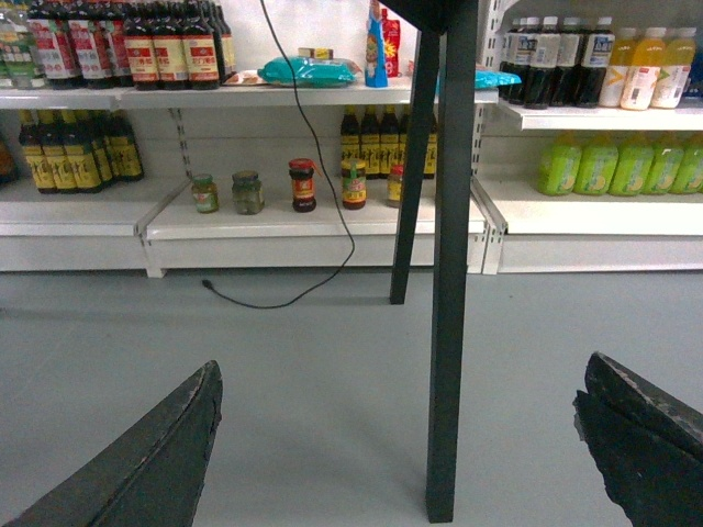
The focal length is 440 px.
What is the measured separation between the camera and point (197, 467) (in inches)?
3.42

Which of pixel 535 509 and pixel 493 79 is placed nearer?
pixel 535 509

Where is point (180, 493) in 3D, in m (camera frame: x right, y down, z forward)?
(-0.033, 0.041, 0.081)

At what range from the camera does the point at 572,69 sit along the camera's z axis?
1141 millimetres

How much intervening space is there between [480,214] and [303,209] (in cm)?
48.1

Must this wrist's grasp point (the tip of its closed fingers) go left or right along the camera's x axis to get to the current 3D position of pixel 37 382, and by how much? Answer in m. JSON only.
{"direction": "left", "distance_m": 0.672}

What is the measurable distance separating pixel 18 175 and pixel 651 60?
1921mm

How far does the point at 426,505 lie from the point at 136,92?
1068mm

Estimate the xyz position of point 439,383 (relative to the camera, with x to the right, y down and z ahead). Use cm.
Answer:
(11.0, 15.5, 60.0)

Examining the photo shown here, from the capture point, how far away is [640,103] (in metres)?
1.12

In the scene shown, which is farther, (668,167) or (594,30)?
(668,167)

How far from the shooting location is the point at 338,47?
130.5cm

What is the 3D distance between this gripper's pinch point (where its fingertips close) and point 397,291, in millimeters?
1013

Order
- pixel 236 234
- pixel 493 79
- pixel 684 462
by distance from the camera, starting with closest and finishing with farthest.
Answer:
pixel 684 462
pixel 493 79
pixel 236 234

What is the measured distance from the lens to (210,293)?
118.2 centimetres

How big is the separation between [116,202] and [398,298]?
87.2 cm

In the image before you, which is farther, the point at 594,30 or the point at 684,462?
the point at 594,30

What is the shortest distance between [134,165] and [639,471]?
1.60 meters

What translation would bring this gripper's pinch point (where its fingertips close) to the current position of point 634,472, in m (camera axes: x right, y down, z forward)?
(0.043, 0.015, -0.019)

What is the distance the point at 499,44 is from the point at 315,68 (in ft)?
2.05

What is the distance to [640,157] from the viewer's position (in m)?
1.25

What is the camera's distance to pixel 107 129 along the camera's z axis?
1.35m

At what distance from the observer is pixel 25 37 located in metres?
1.06

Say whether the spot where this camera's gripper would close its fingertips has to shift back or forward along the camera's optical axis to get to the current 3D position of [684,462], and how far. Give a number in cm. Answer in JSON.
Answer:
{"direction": "back", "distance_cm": 3.0}

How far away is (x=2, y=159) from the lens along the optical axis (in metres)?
1.40

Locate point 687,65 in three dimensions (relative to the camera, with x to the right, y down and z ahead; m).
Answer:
(0.827, -0.520, 1.101)

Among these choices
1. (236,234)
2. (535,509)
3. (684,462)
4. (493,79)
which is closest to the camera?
(684,462)
